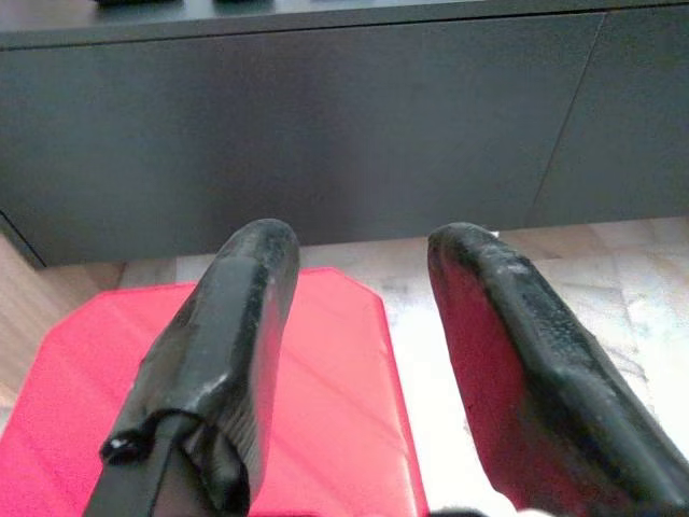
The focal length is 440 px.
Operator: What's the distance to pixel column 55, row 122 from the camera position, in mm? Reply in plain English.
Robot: Measured from the camera, pixel column 55, row 122 is 458 millimetres away.
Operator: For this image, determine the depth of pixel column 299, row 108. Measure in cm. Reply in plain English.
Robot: From where the picture was taken, pixel column 299, row 108 is about 46.7 centimetres away.
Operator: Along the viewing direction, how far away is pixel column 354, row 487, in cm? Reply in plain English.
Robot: The z-distance from the camera to pixel column 354, row 487 is 22.2 centimetres.
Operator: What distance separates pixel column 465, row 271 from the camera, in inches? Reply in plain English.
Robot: From where the picture was taken, pixel column 465, row 271 is about 3.0 inches away.
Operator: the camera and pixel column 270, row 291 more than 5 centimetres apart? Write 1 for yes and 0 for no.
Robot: 1
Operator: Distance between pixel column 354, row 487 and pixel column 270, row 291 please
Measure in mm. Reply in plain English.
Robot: Going straight from pixel column 354, row 487 to pixel column 270, row 291 covers 193 millimetres.
